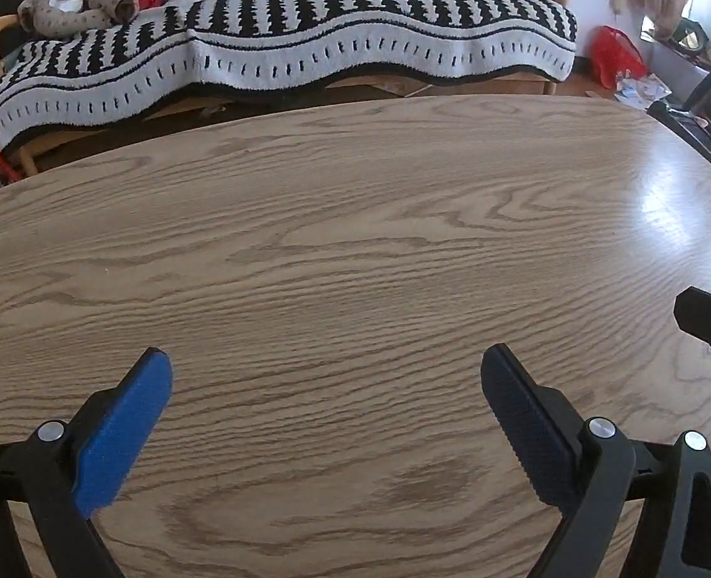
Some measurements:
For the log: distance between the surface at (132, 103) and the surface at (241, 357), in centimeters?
Best guess: 77 cm.
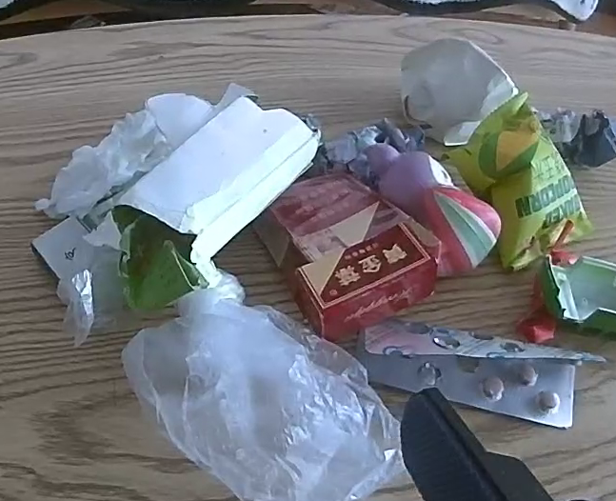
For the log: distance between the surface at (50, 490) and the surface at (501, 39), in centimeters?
Best guess: 53 cm.
